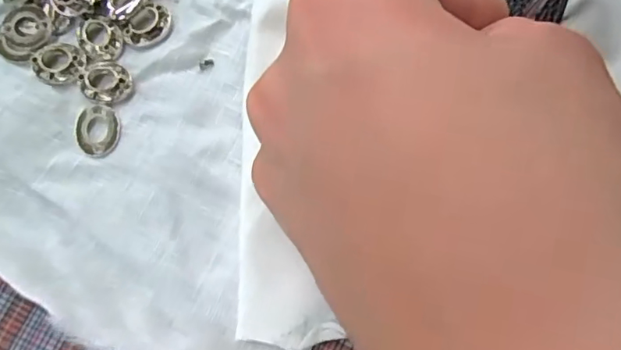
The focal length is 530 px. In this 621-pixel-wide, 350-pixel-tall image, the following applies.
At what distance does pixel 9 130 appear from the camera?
0.534 ft

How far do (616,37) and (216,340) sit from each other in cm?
16.0

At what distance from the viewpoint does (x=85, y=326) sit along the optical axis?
14.1cm

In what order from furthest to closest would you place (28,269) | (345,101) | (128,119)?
(128,119), (28,269), (345,101)

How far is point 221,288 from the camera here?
163 millimetres

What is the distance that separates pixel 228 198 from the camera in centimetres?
16.6

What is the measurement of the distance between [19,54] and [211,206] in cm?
8.4

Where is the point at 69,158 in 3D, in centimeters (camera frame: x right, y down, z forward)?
(-7.6, -0.5, 16.7)

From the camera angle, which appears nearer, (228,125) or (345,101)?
(345,101)

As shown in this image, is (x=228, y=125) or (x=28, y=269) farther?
(x=228, y=125)

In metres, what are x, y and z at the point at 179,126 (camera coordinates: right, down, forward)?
(-0.043, -0.016, 0.171)

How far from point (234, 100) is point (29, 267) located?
79 millimetres

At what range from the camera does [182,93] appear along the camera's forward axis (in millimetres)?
175

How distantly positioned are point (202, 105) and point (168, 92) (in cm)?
1.2

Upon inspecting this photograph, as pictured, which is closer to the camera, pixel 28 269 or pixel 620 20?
pixel 28 269

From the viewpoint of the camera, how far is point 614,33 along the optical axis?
0.572 feet

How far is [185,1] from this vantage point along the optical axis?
18.0 centimetres

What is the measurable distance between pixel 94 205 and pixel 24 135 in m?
0.03

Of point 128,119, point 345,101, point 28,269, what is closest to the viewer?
point 345,101

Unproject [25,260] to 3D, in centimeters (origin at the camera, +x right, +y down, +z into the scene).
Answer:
(-8.2, 2.5, 15.2)

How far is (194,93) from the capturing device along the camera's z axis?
6.89 inches

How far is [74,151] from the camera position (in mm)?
168
